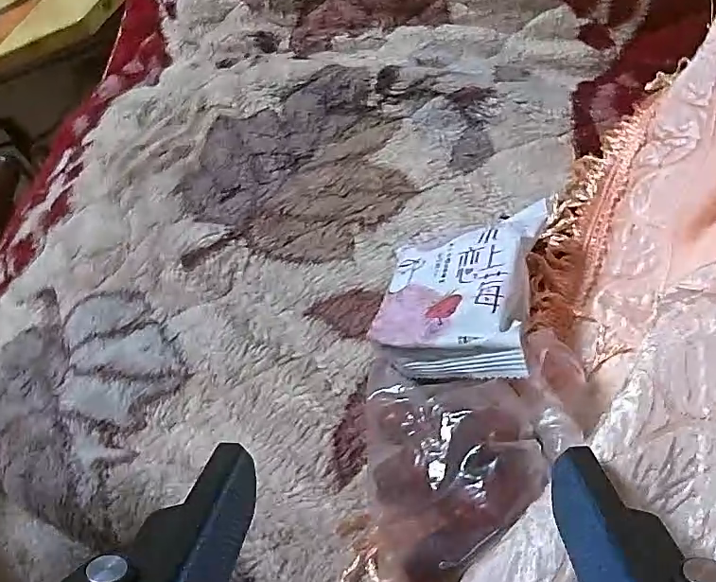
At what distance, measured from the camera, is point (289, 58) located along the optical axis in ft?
1.150

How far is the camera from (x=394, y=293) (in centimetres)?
20.5

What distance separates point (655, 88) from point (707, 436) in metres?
0.230

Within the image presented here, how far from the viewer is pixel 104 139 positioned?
34.8 centimetres

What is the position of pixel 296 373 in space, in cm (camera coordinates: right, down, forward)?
(-2.3, 3.1, 21.8)

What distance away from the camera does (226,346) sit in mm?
230

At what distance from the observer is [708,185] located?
19.5 centimetres

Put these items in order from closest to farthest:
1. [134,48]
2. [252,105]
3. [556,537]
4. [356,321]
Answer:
[556,537], [356,321], [252,105], [134,48]

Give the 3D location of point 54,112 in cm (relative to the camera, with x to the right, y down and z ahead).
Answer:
(-38.3, -22.6, 63.8)

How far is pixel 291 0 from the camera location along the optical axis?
0.355 m

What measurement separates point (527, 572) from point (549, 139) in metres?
0.208

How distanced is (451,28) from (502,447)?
265 mm

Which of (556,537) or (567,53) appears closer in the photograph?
(556,537)

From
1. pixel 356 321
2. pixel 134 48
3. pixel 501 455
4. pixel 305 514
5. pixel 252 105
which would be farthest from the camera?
pixel 134 48

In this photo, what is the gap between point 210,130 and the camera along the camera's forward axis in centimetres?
31.0

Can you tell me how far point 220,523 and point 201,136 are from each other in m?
0.258

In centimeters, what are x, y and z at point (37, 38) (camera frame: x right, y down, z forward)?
(-33.2, -26.1, 49.4)

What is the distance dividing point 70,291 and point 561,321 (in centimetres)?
23.4

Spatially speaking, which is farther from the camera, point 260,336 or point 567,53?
point 567,53

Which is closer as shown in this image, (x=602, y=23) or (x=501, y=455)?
(x=501, y=455)

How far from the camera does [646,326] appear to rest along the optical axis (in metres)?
0.194

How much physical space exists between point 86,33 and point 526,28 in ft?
1.358

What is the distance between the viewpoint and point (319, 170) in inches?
10.95
